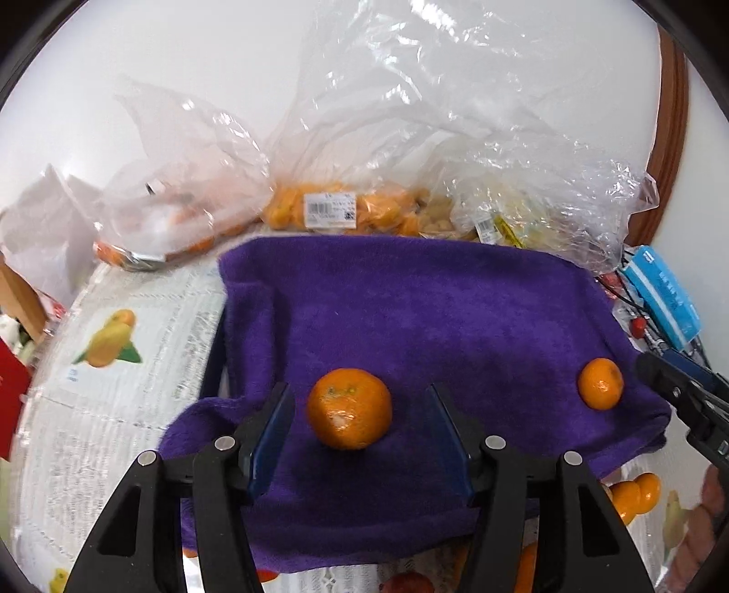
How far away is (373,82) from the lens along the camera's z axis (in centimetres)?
10.0

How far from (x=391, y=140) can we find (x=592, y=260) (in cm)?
24.1

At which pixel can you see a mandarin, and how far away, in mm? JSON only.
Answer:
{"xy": [349, 414], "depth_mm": 123}

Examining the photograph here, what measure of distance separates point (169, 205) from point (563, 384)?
35.7 centimetres

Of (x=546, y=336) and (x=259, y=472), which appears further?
(x=546, y=336)

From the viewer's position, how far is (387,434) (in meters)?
0.145

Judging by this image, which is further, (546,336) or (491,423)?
(546,336)

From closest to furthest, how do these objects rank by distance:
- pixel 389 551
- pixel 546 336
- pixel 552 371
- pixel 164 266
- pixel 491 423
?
pixel 389 551 → pixel 491 423 → pixel 552 371 → pixel 546 336 → pixel 164 266

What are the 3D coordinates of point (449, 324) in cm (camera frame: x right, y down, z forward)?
(6.8, 0.6, 20.5)

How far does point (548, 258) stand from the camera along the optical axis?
237mm

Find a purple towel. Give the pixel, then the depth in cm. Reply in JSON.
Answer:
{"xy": [409, 310], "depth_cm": 21.2}

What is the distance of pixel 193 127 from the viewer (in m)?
0.137

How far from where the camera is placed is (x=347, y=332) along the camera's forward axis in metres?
0.194

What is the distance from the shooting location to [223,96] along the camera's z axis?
0.246 metres

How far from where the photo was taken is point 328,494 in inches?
4.71

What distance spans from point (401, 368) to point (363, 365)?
0.024m

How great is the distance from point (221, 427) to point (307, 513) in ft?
0.197

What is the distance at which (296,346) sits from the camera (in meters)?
0.182

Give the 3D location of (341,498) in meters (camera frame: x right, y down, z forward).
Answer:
(-0.009, 0.091, 0.119)
